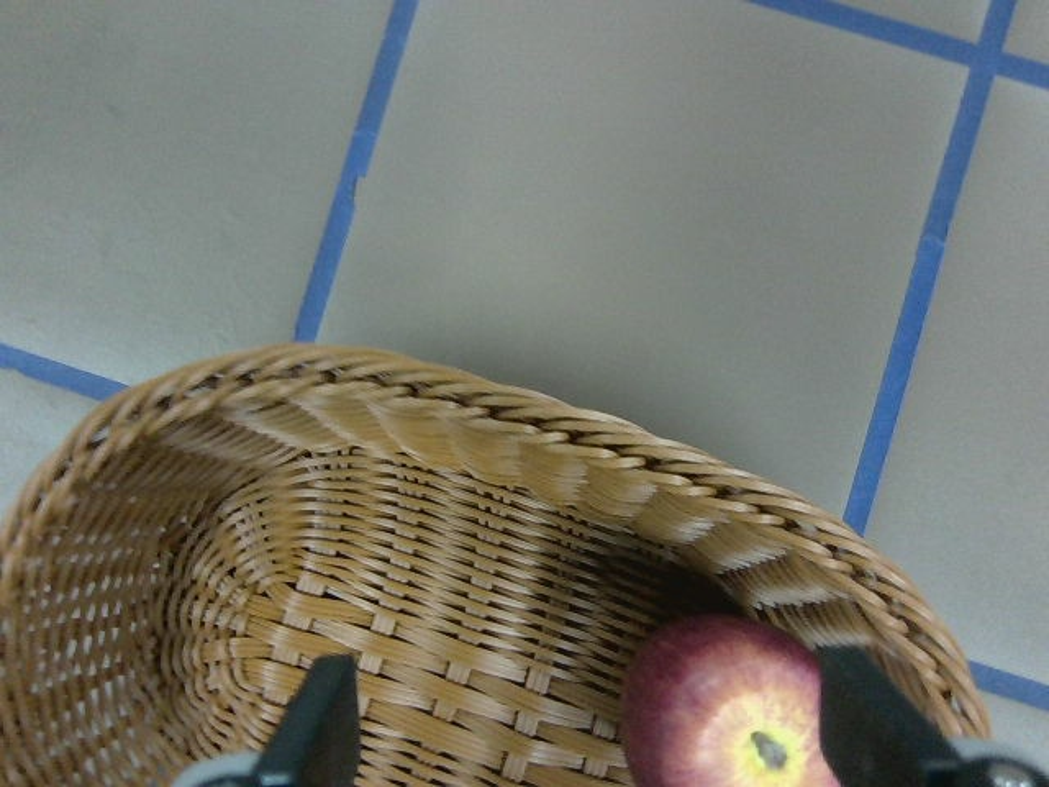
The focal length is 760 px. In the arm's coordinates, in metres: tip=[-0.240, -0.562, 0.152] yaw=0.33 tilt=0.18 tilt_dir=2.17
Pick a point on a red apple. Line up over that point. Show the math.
Red apple: pixel (723, 687)
Spot straight below the gripper: (577, 572)
Gap right in the picture ≈ 0.046 m
Gap up in the picture ≈ -0.029 m
Picture right, in the arm's axes = (cos(yaw), sin(yaw)) = (cos(0.33), sin(0.33)) = (0.946, 0.324)
Picture up, in the arm's axes = (-sin(yaw), cos(yaw)) = (-0.324, 0.946)
Move = gap right × picture right + gap up × picture up = 0.046 × (0.946, 0.324) + (-0.029) × (-0.324, 0.946) = (0.053, -0.013) m
New position = tip + move = (-0.240, -0.562) + (0.053, -0.013) = (-0.187, -0.575) m
Length of the move = √(0.053² + (-0.013)²) = 0.055 m
Lined up before the move (within 0.02 m)? 0.055 ≥ 0.02, so no
